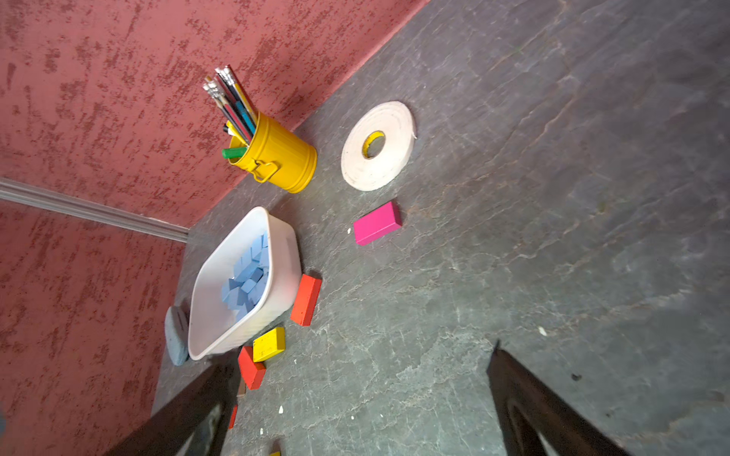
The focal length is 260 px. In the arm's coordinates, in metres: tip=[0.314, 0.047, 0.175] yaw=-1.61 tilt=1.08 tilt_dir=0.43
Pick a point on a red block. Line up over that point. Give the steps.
Red block: pixel (310, 284)
Where the gripper would land: (491, 362)
Gap right in the image: about -0.213 m
Gap up in the image: about 0.086 m
Image right, in the arm's axes = (cos(yaw), sin(yaw)) = (cos(-1.61), sin(-1.61)) = (-0.039, -0.999)
Image up, in the arm's axes = (-sin(yaw), cos(yaw)) = (0.999, -0.039)
Move = gap right * image right + gap up * image up = -0.213 * (-0.039, -0.999) + 0.086 * (0.999, -0.039) = (0.094, 0.209) m
New position = tip + move = (0.314, 0.047) + (0.094, 0.209) = (0.408, 0.256) m
Distance to move = sqrt(0.094^2 + 0.209^2) = 0.229 m
Lined up to begin with (within 0.02 m)? 0.229 >= 0.02, so no
